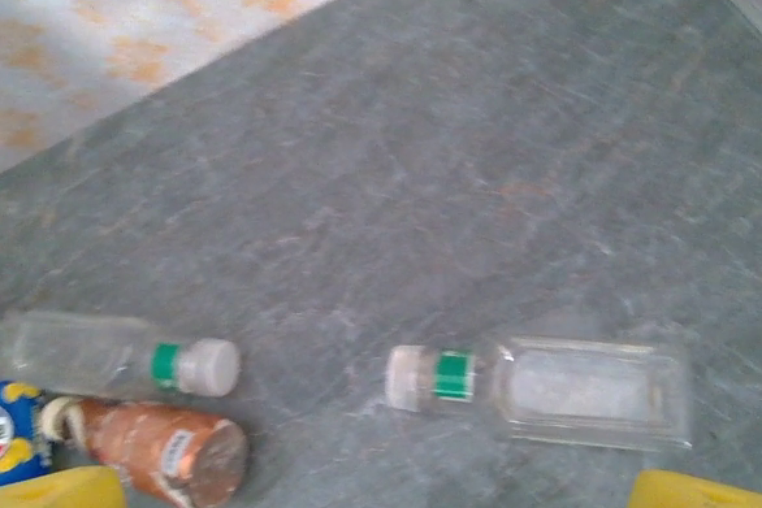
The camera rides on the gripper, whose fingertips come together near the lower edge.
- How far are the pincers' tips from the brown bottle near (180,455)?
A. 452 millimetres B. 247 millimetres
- B. 247 millimetres
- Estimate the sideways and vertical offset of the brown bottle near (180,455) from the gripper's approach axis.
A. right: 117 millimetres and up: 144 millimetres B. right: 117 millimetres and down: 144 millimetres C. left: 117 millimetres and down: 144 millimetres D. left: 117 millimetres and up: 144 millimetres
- C. left: 117 millimetres and down: 144 millimetres
